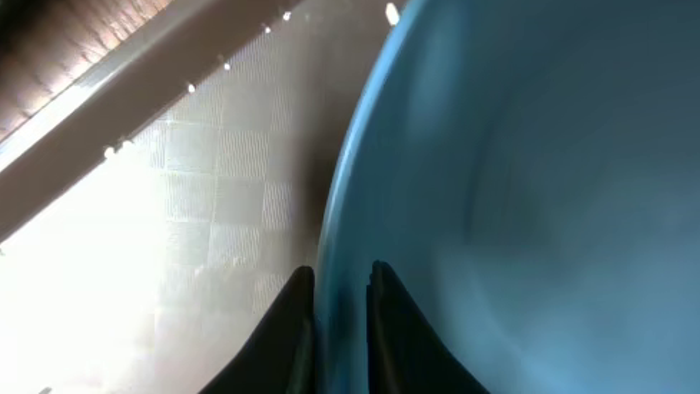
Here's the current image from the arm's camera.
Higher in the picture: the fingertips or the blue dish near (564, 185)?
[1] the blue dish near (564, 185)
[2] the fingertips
1
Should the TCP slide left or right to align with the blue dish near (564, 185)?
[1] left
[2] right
2
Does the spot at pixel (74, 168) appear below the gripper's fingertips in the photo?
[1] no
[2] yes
1
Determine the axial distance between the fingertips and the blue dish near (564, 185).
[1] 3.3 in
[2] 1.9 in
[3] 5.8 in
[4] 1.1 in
4
